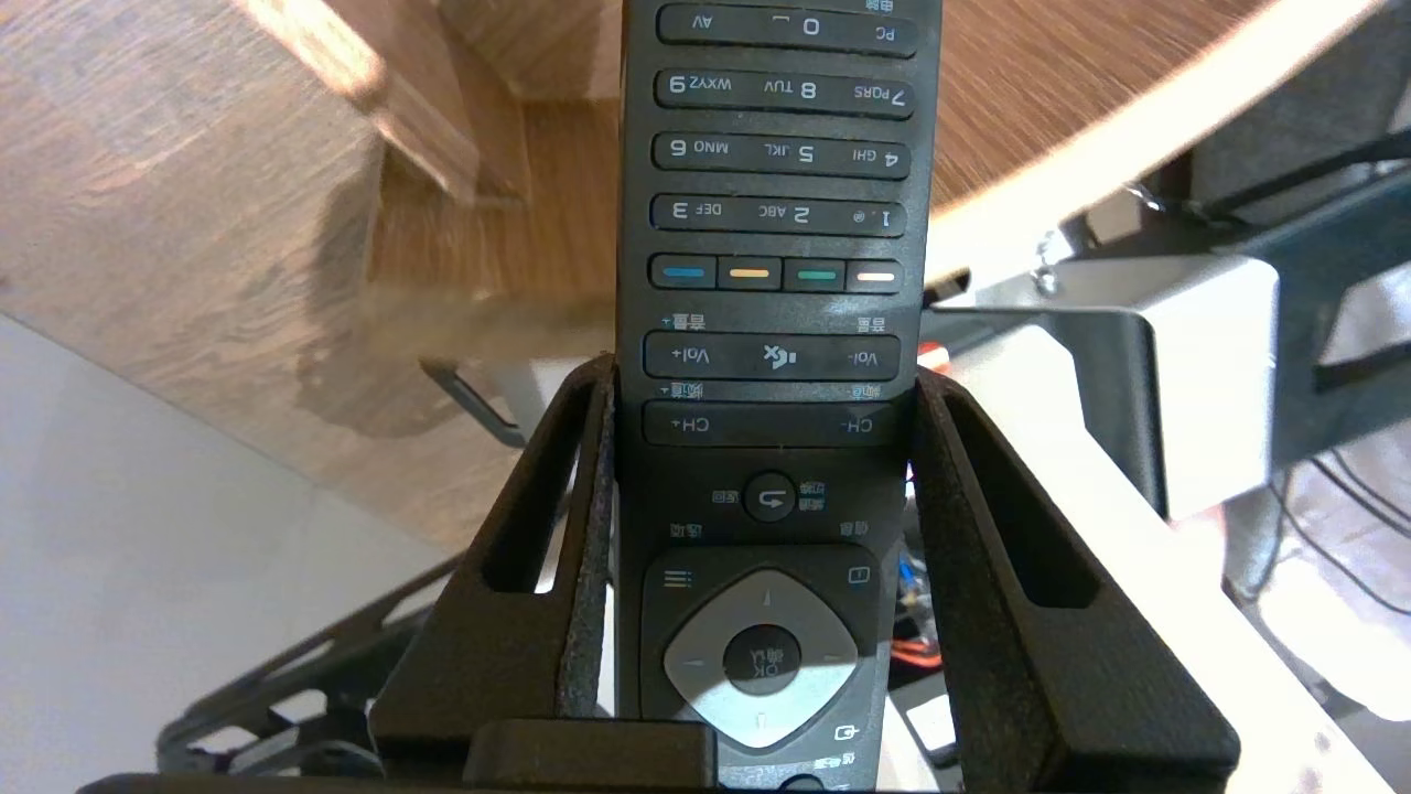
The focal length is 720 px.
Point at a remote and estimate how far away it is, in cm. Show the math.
Location: (773, 221)
Edges: (618, 388), (913, 395)
Size in pixels = √((913 − 618)² + (395 − 388)²) = 295 px
Physical size ≈ 4.4 cm
Distance = focal length × physical size ÷ size in pixels = 720 × 4.4 ÷ 295 = 10.7 cm
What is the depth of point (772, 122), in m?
0.10
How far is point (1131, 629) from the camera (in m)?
0.07
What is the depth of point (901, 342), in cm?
10.7
